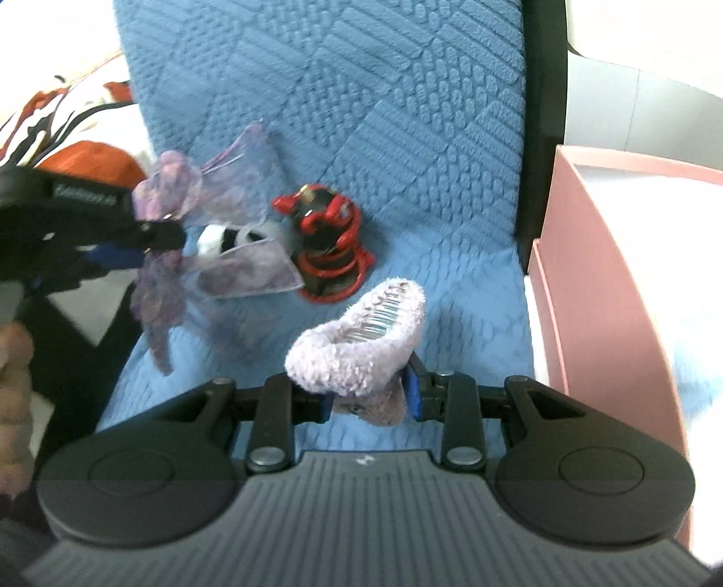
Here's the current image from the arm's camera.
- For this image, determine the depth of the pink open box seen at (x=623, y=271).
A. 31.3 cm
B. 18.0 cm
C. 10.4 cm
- C
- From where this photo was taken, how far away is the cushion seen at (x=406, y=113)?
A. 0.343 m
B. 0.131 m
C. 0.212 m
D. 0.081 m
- C
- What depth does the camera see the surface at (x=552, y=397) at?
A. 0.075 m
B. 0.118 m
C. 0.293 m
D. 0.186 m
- A
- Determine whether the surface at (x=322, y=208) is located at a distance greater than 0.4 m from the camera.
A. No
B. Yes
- A
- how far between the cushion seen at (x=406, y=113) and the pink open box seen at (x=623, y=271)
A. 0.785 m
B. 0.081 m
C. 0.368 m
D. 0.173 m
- D
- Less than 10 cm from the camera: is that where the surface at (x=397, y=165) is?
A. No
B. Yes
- A
